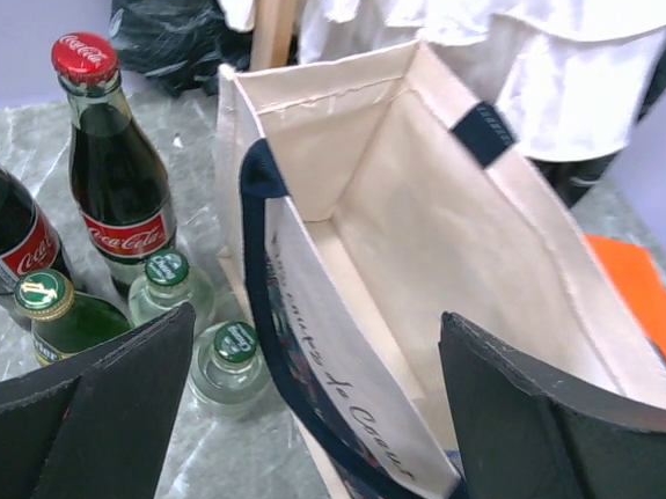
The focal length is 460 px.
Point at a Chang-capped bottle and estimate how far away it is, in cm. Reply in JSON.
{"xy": [169, 283], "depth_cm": 29.0}
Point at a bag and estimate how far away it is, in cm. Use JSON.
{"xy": [388, 204], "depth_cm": 42.0}
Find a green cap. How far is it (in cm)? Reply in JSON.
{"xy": [236, 340], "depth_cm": 28.4}
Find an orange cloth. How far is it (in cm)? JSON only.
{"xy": [630, 268], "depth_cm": 58.4}
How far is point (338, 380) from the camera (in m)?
0.268
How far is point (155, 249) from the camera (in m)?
0.339
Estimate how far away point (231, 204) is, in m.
0.361
